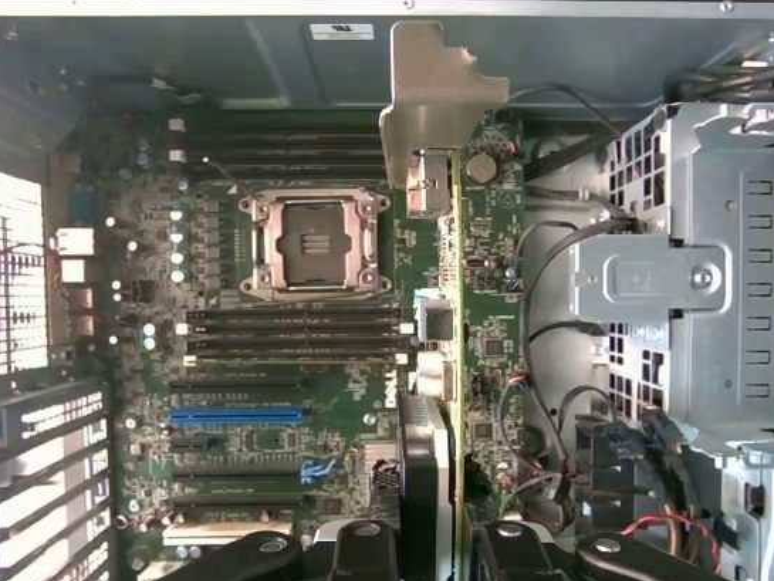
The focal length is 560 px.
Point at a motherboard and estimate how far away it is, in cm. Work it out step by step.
Position in the image: (267, 291)
Opposite edges: (88, 347), (519, 347)
Apparent span = 519 - 88 = 431 px
True span ~ 29.2 cm
Distance from the camera = focal length * true span / apparent span = 560 * 29.2 / 431 = 37.9 cm
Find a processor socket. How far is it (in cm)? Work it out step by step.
Position in the image: (314, 235)
Opposite edges: (253, 245), (377, 245)
Apparent span = 377 - 253 = 124 px
True span ~ 8.3 cm
Distance from the camera = focal length * true span / apparent span = 560 * 8.3 / 124 = 37.5 cm
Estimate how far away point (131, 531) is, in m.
0.387
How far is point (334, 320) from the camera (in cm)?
38.2
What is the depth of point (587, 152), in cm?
39.5
